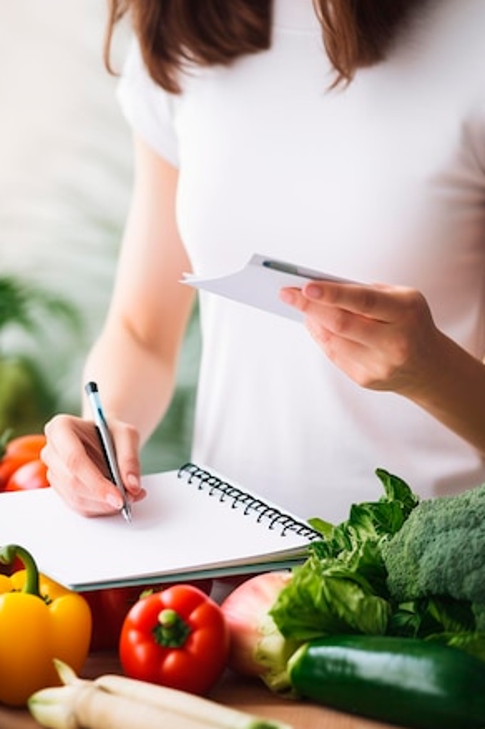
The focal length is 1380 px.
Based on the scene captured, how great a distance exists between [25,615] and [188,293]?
0.93 m

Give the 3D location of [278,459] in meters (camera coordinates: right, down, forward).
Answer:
(0.05, 0.13, 1.92)

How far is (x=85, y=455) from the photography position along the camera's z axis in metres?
1.50

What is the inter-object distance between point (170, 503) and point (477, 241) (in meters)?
0.58

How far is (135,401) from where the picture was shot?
6.53 ft

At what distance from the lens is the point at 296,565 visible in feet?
4.52

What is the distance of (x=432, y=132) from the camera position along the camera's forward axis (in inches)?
69.0

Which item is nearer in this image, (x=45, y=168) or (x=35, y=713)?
(x=35, y=713)

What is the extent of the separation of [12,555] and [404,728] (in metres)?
0.40

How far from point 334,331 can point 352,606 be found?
31 cm

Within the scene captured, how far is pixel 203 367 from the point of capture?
2028 millimetres

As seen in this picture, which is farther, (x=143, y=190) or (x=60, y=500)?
(x=143, y=190)

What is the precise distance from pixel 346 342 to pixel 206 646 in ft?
1.33

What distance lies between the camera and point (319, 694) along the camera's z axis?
118 centimetres

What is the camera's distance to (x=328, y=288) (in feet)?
4.38

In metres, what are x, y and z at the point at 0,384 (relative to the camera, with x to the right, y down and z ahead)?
(-0.57, 0.05, 3.27)

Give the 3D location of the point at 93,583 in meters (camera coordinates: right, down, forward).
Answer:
(-0.14, 0.20, 1.28)

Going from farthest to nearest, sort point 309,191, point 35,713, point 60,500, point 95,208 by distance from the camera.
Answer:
1. point 95,208
2. point 309,191
3. point 60,500
4. point 35,713

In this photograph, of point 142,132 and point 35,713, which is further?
point 142,132

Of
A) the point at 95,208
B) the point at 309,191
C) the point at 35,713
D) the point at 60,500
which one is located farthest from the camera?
the point at 95,208

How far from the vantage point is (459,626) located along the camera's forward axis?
4.02 feet

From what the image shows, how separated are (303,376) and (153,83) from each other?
1.62ft

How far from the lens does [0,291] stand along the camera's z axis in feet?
11.4
